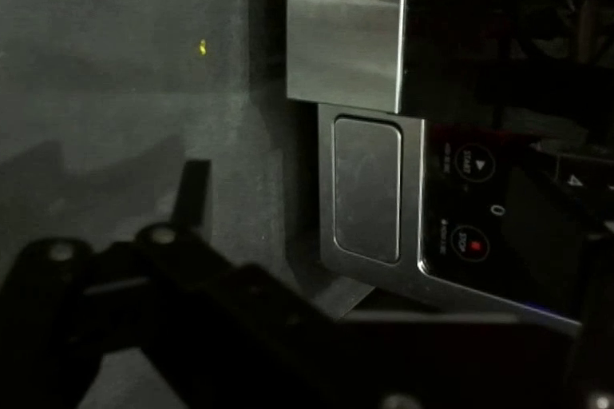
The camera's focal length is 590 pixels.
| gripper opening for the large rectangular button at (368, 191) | 3.2 cm |
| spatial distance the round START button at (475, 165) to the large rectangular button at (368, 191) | 5.0 cm |
